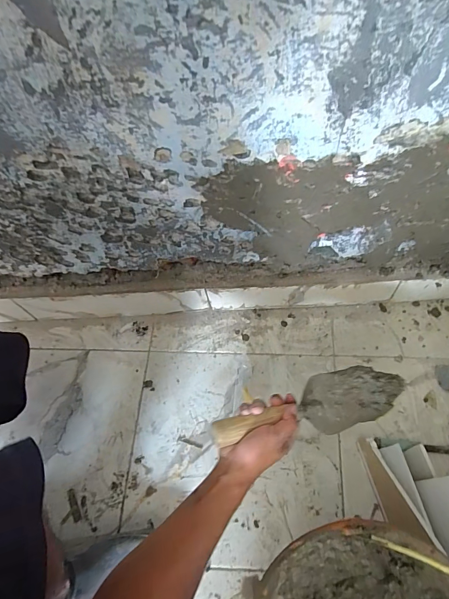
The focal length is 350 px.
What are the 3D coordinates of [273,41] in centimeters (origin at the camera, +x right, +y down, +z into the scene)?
(5.0, -24.7, 38.1)

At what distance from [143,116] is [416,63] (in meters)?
0.301

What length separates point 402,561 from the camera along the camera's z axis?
14.25 inches

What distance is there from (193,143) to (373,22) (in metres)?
0.220

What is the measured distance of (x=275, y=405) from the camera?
1.505ft

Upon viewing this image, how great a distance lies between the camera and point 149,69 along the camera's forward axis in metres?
0.406

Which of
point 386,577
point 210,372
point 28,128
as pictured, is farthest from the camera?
point 210,372

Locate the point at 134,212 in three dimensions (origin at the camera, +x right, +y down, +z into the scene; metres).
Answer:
(-0.134, -0.126, 0.572)

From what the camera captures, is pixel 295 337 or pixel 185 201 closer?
pixel 185 201

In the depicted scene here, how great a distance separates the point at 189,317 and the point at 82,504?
42.4 cm

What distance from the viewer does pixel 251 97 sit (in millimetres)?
424

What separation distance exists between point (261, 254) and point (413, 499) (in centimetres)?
49.8

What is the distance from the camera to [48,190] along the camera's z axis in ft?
1.772

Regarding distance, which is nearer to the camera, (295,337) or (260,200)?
(260,200)

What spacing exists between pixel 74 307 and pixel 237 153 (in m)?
0.509

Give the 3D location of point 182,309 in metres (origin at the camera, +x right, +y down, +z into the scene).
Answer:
(-0.093, 0.029, 0.794)

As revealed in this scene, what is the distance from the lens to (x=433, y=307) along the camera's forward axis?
76.1 centimetres

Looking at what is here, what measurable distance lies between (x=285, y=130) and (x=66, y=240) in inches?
15.60

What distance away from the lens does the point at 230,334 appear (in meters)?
0.769

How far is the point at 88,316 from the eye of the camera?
82.3 cm

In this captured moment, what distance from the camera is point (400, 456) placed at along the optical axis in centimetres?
55.3

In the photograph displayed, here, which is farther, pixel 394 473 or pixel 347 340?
pixel 347 340

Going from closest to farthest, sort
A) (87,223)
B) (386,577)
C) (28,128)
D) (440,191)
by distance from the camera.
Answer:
(386,577)
(28,128)
(440,191)
(87,223)
